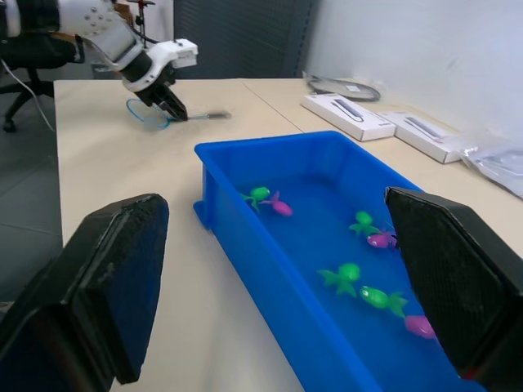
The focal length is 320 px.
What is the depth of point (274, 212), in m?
0.372
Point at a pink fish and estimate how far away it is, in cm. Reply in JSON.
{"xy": [280, 207], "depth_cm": 36.4}
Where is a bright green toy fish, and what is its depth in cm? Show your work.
Pixel: (373, 296)
Edge pixels: (360, 289), (403, 306)
Size in pixels = √((403 − 360)² + (306 − 289)²) = 46 px
Real size ≈ 4.1 cm
Depth = focal length × real size ÷ size in pixels = 320 × 4.1 ÷ 46 = 28.5 cm
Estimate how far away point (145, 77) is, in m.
0.464
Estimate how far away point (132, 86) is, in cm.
47.1
